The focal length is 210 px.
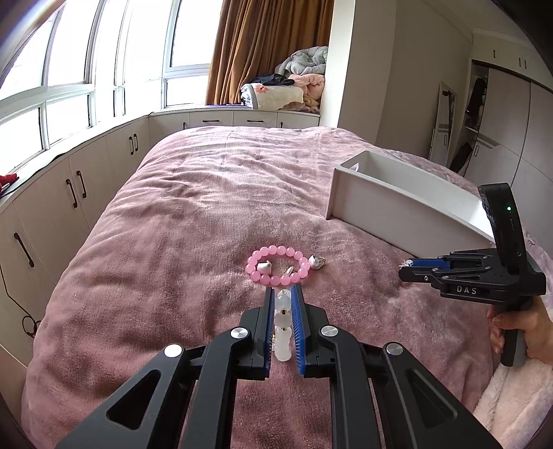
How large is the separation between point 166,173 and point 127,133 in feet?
3.454

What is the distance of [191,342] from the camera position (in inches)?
6.66

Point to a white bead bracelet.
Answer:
(282, 328)

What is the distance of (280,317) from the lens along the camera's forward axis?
0.391 feet

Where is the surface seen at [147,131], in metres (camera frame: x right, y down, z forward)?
(-1.037, -0.851, 1.290)

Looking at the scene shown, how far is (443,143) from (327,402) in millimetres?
2979

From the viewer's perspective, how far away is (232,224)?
0.302 metres

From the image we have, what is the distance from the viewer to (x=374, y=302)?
0.229 m

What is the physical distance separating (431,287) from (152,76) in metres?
2.623

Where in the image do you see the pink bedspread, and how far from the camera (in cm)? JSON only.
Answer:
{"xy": [214, 207], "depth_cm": 32.7}

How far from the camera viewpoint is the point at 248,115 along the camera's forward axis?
1477 mm

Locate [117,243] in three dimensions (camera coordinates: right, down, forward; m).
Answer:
(-0.227, 0.007, 0.236)

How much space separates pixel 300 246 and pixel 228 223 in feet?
0.356

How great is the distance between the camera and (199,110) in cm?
136.1

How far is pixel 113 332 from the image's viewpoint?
145 mm

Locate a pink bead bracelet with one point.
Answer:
(276,264)

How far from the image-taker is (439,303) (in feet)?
0.752

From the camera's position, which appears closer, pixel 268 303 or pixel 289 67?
pixel 268 303

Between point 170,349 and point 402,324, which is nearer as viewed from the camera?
point 170,349

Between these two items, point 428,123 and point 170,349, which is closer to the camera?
point 170,349
